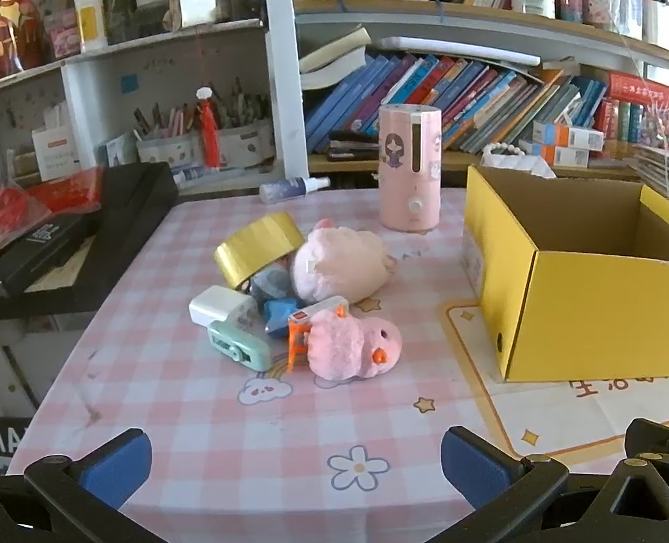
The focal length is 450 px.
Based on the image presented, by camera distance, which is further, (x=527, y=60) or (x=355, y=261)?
(x=527, y=60)

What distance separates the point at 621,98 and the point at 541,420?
0.85 metres

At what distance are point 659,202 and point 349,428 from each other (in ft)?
1.43

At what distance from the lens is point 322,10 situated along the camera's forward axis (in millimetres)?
656

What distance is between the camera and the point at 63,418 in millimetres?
308

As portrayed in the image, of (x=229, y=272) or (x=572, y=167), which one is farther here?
(x=572, y=167)

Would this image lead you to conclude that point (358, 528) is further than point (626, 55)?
No

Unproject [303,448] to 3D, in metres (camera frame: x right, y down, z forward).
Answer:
(-0.020, 0.121, 0.289)

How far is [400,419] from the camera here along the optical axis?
0.31 metres

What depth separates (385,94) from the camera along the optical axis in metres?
0.78

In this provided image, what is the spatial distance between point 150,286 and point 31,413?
37.00 inches

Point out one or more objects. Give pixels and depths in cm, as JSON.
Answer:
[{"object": "pink pig plush", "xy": [341, 264], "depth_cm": 40.0}, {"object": "gold tape roll", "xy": [258, 246], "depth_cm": 42.1}, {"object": "pink chick plush", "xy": [352, 347], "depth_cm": 32.8}]

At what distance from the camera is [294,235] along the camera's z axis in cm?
43.9

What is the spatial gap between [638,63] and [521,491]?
1310mm

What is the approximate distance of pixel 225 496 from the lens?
253mm

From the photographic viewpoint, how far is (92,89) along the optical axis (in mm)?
785

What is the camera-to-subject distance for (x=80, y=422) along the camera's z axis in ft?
1.00

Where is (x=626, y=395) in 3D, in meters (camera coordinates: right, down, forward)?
(0.254, 0.097, 0.315)
